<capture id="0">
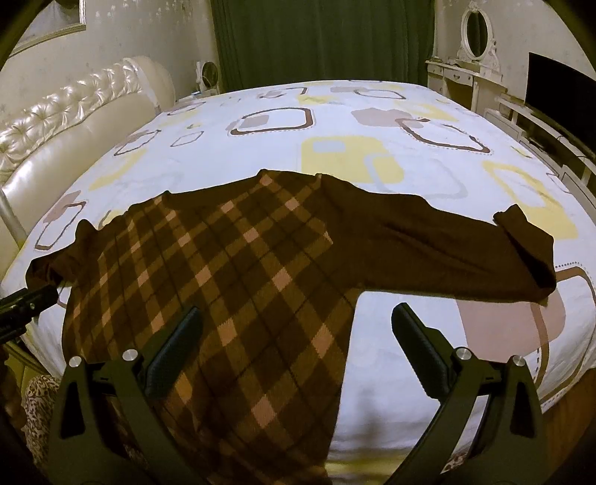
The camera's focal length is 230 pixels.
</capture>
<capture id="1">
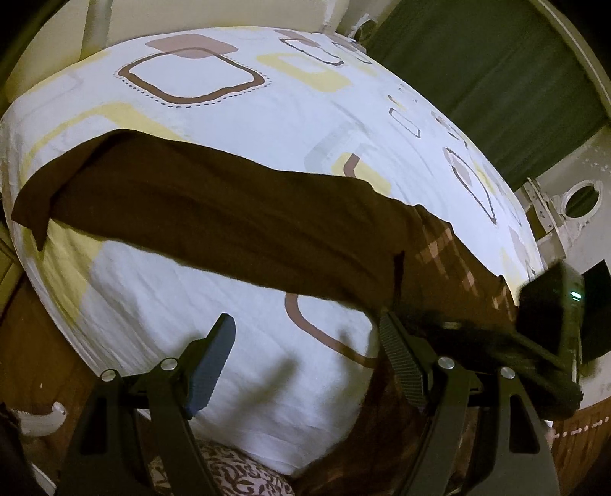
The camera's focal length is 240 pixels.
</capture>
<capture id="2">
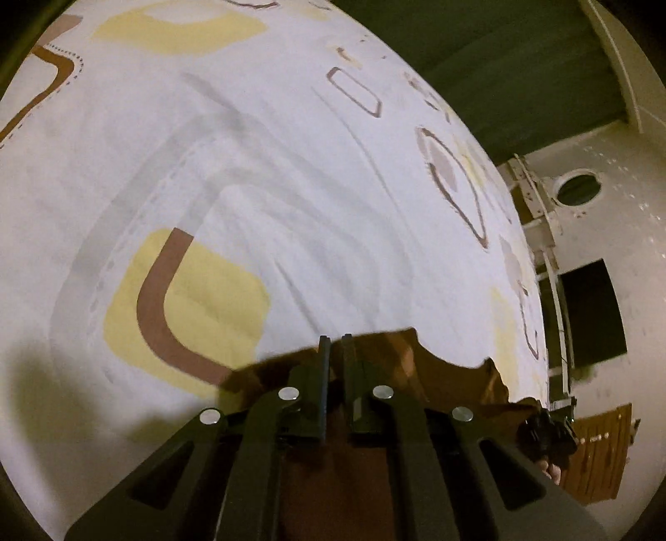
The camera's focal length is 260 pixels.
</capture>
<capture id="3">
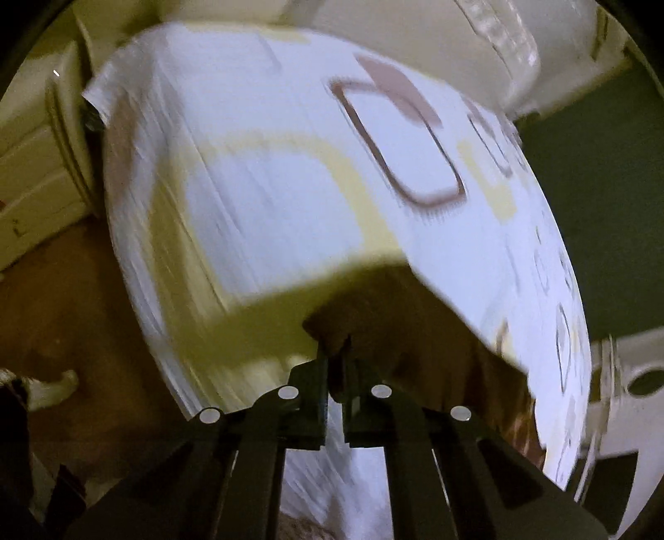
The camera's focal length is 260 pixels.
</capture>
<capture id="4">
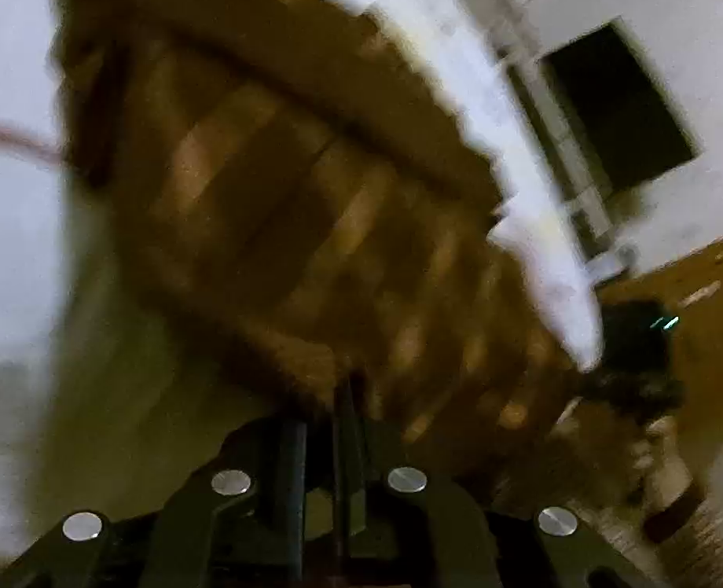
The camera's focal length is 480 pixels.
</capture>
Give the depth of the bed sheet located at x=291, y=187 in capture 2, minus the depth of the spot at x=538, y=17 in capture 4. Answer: -2.036m.
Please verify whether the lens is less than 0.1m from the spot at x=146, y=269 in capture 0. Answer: No.
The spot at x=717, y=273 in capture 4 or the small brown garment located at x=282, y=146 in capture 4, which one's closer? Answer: The small brown garment located at x=282, y=146 in capture 4.
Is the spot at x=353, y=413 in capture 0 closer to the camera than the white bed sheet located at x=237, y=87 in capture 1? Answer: Yes.
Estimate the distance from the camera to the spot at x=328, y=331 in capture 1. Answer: 0.174m.
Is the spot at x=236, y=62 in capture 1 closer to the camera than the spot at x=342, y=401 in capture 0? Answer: No.
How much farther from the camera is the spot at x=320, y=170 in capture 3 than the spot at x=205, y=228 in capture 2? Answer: 0.082m.
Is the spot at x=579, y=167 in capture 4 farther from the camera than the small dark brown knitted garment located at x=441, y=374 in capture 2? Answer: Yes.
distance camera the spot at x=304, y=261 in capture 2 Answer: 0.172m.
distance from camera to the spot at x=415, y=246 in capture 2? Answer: 0.269m.
